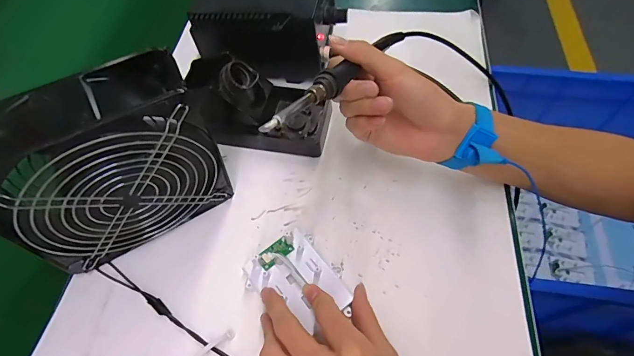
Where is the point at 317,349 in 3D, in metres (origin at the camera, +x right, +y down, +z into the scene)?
(0.000, 0.110, 0.234)

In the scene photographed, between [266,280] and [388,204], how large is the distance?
135mm

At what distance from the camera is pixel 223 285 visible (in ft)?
1.044

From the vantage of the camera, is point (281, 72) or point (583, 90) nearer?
point (281, 72)

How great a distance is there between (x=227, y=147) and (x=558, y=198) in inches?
13.22

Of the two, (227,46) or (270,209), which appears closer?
(270,209)

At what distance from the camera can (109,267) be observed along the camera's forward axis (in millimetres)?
324

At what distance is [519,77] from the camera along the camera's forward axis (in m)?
0.661

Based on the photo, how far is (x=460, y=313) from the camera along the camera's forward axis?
0.980 feet

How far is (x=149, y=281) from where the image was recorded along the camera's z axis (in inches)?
12.47

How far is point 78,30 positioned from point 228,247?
35.60 inches

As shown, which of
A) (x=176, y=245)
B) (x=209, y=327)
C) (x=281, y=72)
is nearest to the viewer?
(x=209, y=327)

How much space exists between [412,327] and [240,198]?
7.64 inches

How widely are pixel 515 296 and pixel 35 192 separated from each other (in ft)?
1.156

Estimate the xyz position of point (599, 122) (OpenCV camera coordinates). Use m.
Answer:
(0.533, -0.105, 0.690)

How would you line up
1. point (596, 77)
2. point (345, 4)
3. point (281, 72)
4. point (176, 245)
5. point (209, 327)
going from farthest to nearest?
1. point (596, 77)
2. point (345, 4)
3. point (281, 72)
4. point (176, 245)
5. point (209, 327)

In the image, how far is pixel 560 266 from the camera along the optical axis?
73.4 cm

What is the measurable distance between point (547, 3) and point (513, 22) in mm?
191

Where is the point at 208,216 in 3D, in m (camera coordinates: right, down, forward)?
(-0.104, 0.037, 0.352)

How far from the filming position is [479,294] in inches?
11.94

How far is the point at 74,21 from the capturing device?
2.997 feet

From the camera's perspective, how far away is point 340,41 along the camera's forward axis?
291 mm

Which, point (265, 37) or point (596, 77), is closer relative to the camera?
point (265, 37)
